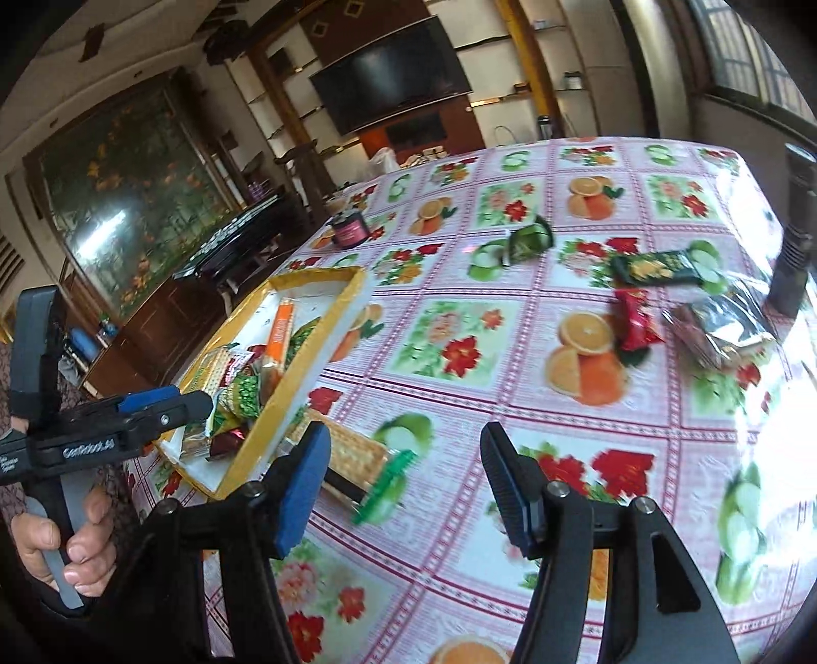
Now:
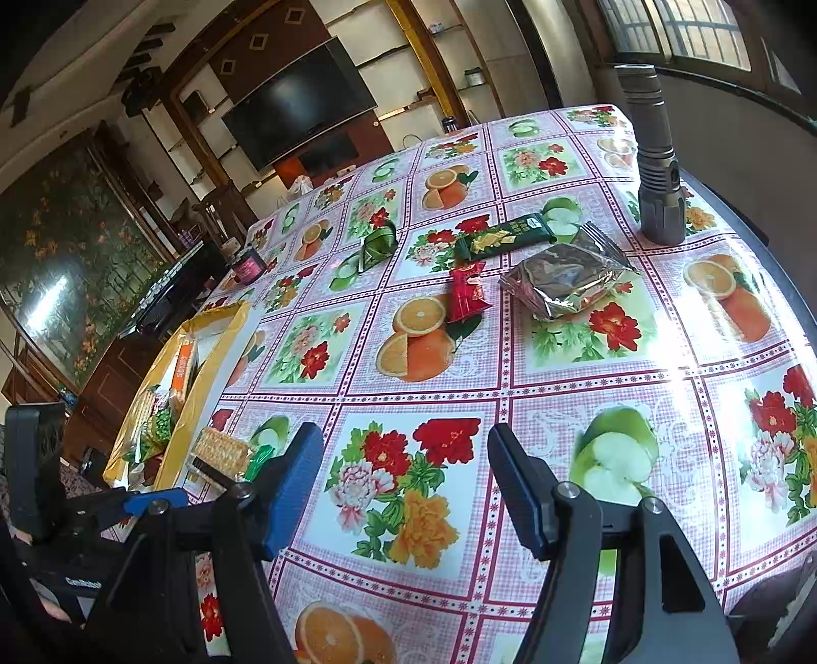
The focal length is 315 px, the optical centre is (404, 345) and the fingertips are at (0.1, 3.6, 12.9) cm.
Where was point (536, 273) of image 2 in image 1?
[704, 320]
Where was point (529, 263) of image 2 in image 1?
[696, 307]
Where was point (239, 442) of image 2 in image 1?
[367, 441]
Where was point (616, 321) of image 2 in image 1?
[754, 381]
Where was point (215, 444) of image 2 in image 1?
[329, 436]
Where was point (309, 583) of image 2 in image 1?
[457, 615]
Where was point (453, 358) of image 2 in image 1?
[626, 387]
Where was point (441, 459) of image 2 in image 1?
[618, 491]
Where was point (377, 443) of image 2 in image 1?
[551, 466]
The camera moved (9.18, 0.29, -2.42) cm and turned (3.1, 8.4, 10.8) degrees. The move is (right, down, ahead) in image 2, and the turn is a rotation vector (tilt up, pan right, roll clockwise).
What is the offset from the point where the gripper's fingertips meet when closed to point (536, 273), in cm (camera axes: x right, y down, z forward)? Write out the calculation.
Match in image 1: (704, 320)
Lens distortion: too large to triangulate
Depth by eye ≈ 19.9 cm
Right of the camera ≈ 9.0 cm
Down from the camera ≈ -4.9 cm
From the fingertips = (right, down, depth) - fingertips = (9.0, -4.9, 19.9) - (0.1, 3.6, 12.9) = (8.9, -8.5, 7.0) cm
Between the fingers? no
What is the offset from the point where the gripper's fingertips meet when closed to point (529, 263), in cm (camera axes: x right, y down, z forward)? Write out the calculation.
Match in image 1: (696, 307)
Lens distortion: too large to triangulate
Depth by eye ≈ 21.0 cm
Right of the camera ≈ 9.0 cm
Down from the camera ≈ -5.9 cm
From the fingertips = (right, down, depth) - fingertips = (9.0, -5.9, 21.0) - (0.1, 3.6, 12.9) = (8.9, -9.5, 8.1) cm
Between the fingers? no
